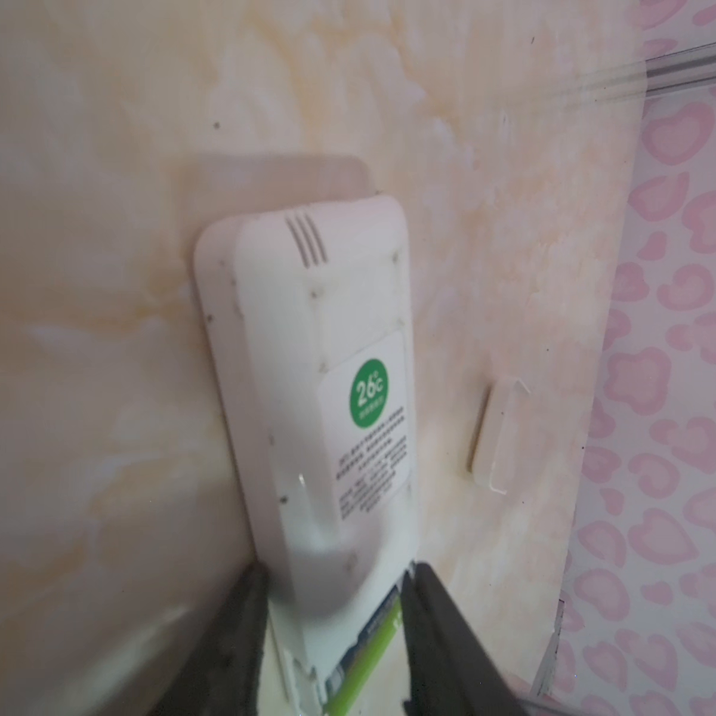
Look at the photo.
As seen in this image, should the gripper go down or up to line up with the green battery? down
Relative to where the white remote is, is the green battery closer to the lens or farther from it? farther
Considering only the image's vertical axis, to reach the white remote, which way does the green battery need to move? up
